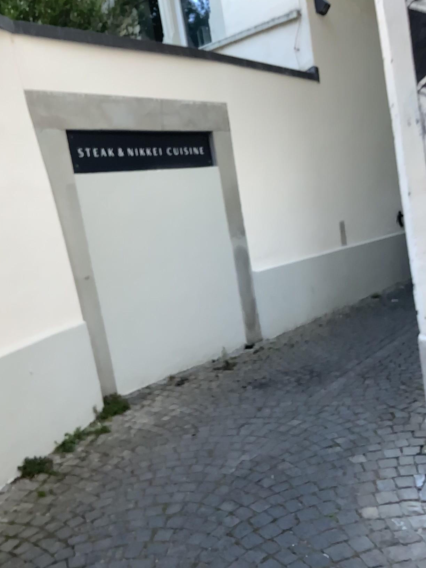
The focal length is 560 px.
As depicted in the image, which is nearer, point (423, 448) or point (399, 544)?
point (399, 544)

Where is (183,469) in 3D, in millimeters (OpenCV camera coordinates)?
(-144, 900, 2716)

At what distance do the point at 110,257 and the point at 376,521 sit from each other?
256 centimetres

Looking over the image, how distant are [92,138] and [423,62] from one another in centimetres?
261

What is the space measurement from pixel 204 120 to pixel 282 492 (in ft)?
10.9

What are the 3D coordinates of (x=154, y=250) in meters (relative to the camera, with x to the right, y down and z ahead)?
(-0.45, -0.26, 4.32)

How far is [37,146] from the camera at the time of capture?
351 cm

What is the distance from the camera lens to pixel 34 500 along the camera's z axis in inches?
102

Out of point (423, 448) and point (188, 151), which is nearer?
point (423, 448)

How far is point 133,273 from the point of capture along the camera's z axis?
4.15 m

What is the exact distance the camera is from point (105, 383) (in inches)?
153

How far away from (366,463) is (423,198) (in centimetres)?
124

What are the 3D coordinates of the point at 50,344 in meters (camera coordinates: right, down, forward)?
(-0.95, 0.35, 3.28)

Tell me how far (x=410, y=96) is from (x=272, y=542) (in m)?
1.64

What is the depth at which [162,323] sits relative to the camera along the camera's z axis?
434cm

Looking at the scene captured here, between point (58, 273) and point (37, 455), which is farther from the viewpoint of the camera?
point (58, 273)

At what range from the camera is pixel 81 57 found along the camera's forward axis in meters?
3.87

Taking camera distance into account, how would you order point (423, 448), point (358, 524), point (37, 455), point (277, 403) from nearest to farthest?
1. point (358, 524)
2. point (423, 448)
3. point (37, 455)
4. point (277, 403)

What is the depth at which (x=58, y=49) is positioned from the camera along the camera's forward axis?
146 inches

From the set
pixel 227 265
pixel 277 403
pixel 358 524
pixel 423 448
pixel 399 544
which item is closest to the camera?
pixel 399 544

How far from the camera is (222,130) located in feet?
16.1

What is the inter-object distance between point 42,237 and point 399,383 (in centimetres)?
238

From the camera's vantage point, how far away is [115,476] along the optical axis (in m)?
2.74
